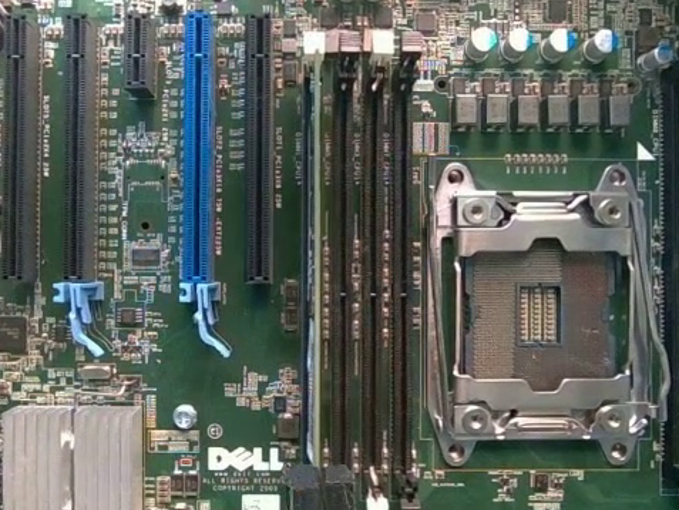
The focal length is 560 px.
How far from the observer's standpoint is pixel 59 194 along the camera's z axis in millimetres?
188

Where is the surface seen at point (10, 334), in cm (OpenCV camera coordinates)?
(-11.4, 2.7, 18.5)

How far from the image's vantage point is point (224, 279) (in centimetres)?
19.2

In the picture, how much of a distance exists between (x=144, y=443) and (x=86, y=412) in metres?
0.023

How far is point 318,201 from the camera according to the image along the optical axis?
167mm

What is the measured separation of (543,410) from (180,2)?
0.189 meters

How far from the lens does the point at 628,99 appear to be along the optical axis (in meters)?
0.199

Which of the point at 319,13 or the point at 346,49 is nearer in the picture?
the point at 346,49

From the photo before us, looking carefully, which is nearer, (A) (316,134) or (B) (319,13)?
(A) (316,134)

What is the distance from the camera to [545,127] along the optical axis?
0.201 metres

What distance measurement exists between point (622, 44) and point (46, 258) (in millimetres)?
215

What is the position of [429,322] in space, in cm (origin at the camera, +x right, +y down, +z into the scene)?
(3.0, 2.3, 19.4)

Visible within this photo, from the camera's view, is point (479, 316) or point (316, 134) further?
point (479, 316)

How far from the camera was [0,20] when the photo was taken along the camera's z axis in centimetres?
18.2

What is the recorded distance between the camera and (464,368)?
0.194m

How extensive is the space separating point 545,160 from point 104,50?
0.159m

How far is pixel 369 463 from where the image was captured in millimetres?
190
